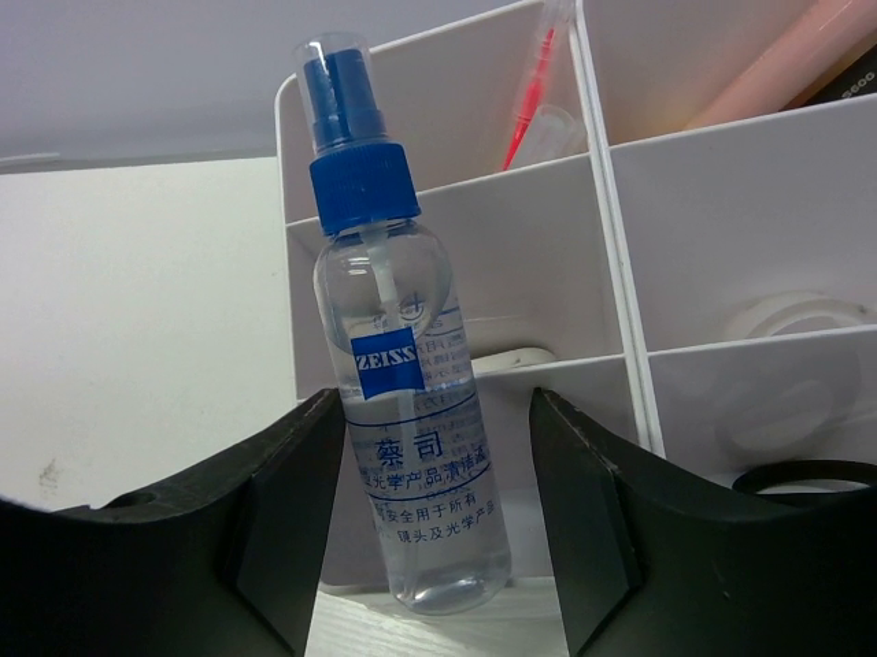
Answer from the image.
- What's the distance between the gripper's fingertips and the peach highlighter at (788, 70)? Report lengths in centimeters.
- Roughly 13.4 centimeters
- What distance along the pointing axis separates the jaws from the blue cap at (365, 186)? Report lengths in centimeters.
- Roughly 1.4 centimeters
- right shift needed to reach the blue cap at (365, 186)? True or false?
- False
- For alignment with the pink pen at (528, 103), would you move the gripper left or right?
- Right
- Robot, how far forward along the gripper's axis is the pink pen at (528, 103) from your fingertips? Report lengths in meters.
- Roughly 0.071 meters
